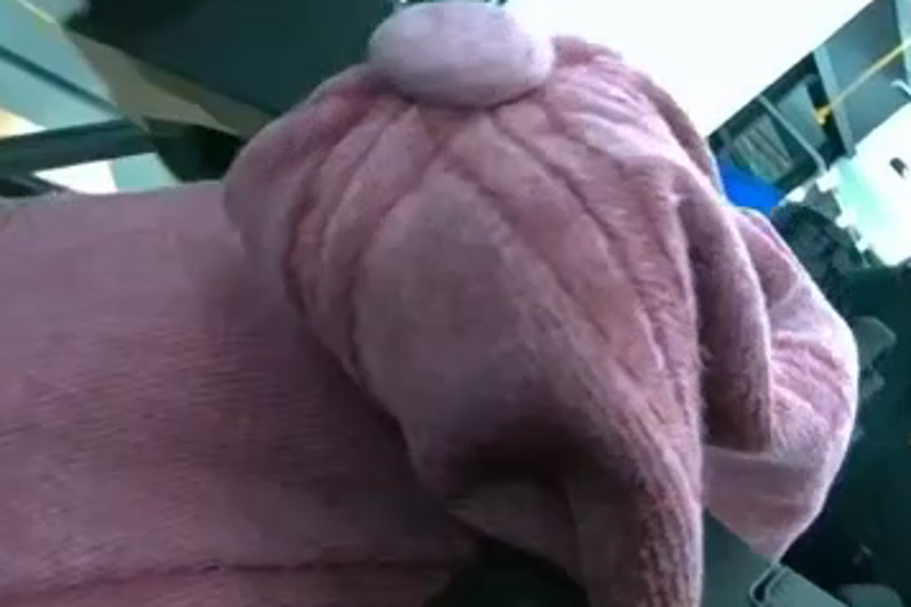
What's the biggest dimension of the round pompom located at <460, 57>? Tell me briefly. Taking its longest dimension, the round pompom located at <460, 57> measures about 20 millimeters.
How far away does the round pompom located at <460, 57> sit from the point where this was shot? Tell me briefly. The round pompom located at <460, 57> lies at roughly 85 millimeters from the camera.
